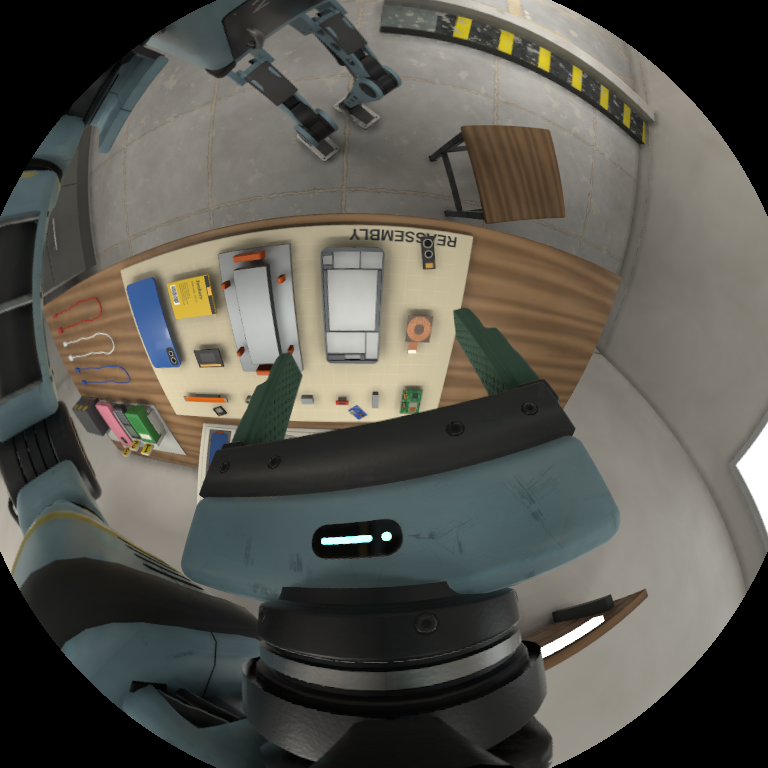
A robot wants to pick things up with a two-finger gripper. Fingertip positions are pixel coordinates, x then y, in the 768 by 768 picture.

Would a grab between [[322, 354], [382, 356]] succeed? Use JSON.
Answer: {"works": false, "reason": "off_balance"}

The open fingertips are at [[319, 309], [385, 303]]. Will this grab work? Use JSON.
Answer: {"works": true}

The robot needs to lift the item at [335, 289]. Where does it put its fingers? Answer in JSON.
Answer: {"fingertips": [[319, 306], [386, 306]]}

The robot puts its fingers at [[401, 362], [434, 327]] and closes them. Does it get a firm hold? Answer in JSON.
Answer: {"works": false, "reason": "slips"}

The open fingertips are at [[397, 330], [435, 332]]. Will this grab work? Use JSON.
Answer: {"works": true}

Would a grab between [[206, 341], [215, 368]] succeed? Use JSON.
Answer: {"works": true}

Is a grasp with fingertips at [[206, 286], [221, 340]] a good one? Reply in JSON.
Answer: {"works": false, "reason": "finger_hits_object"}

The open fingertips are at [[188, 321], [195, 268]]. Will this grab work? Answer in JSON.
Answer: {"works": true}

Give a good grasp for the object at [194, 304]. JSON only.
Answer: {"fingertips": [[189, 269], [200, 320]]}

